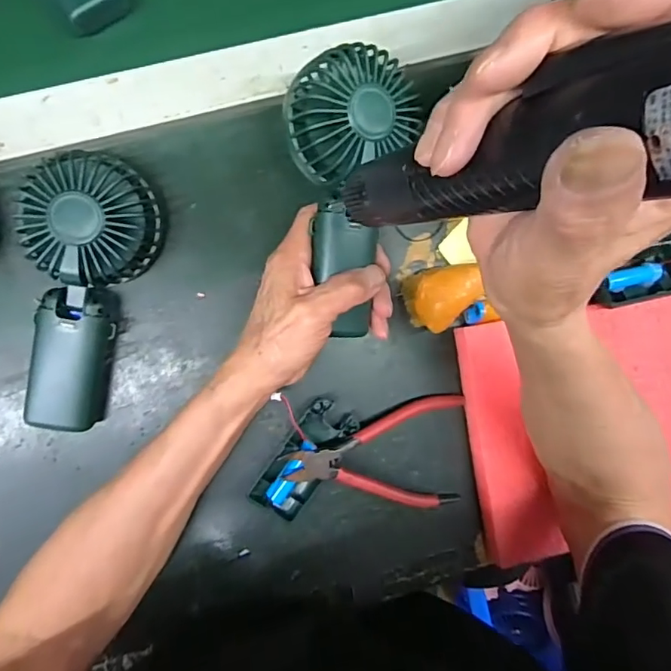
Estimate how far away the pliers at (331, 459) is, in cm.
37.9
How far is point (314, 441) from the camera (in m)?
0.362
